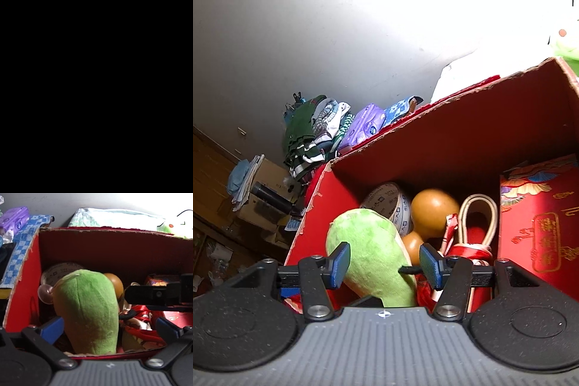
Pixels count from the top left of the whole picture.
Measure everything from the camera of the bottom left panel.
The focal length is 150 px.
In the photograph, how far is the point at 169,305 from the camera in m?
0.110

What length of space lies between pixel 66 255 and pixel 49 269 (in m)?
0.040

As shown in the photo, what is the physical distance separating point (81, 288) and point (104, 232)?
4.51 inches

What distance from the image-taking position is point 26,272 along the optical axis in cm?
17.3

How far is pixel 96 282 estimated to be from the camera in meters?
0.166

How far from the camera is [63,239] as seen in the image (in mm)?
231

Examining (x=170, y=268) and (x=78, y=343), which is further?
(x=170, y=268)

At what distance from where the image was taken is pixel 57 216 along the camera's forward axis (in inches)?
25.11

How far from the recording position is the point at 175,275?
28.7cm

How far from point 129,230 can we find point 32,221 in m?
0.454

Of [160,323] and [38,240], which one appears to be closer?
[160,323]

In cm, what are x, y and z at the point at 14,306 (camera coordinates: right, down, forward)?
(-8.3, 1.8, 13.9)

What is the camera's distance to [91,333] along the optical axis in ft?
0.526

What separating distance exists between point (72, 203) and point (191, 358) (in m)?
0.691

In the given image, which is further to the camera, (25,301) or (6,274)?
(6,274)

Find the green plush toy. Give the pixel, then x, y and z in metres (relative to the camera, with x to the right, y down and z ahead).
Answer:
(88, 308), at (-0.008, 0.020, 0.155)

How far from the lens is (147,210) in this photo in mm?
594

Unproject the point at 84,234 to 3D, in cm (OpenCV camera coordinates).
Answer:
(-1.9, -8.5, 22.8)
